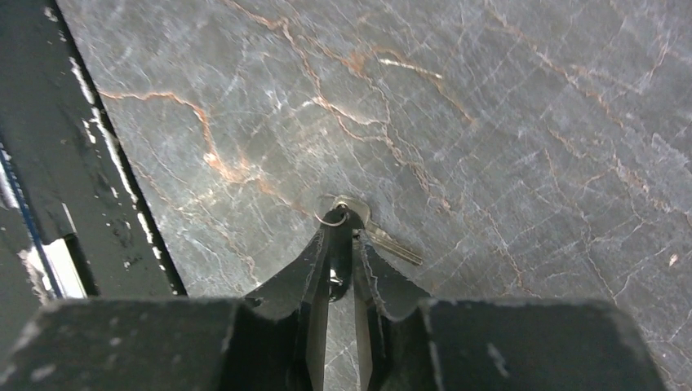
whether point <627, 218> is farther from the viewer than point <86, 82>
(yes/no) No.
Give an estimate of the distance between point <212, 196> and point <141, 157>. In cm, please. The distance is about 5 cm.
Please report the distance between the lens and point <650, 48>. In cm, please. Close to 17 cm.
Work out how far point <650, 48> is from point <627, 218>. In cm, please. Looks like 8 cm.
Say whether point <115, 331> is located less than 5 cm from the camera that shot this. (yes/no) Yes.
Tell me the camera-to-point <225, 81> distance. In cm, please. Depth: 19 cm.
